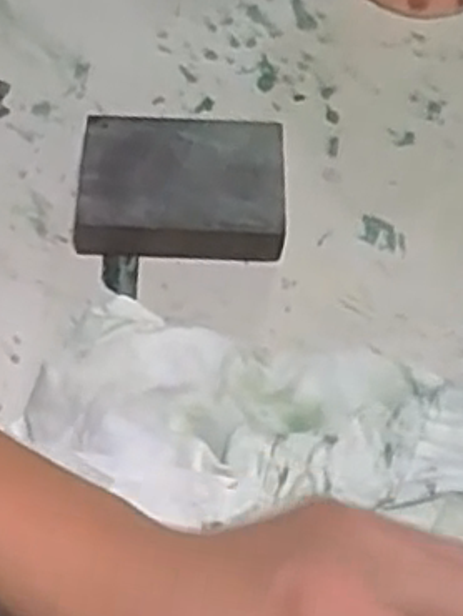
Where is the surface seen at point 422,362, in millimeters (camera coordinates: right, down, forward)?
(87, 25, 494)

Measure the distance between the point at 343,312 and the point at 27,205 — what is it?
0.165 meters

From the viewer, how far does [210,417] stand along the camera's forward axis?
432mm

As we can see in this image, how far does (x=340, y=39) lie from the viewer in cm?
59.2

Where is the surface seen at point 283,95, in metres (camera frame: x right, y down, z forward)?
(0.028, -0.116, 0.572)

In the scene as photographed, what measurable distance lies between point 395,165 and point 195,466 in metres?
0.214

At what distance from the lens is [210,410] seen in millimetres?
431

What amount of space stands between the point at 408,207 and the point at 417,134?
0.050 metres

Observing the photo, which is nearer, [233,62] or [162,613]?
[162,613]

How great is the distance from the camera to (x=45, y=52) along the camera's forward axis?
57.5 cm

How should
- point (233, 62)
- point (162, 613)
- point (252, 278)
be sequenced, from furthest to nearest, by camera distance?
point (233, 62), point (252, 278), point (162, 613)

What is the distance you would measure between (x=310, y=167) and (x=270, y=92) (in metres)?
0.053

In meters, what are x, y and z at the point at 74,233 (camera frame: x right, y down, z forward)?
(-0.076, -0.036, 0.499)

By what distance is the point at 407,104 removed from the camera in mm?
574

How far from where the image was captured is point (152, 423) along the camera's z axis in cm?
42.6

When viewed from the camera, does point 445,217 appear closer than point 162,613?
No

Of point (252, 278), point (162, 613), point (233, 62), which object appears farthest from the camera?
point (233, 62)

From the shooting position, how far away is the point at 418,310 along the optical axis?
504 millimetres

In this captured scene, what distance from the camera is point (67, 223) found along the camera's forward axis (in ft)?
1.692

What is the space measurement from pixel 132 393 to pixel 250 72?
9.08 inches

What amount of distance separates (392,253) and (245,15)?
17.4 cm

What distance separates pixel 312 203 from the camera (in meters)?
0.535

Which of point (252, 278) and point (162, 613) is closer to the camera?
point (162, 613)
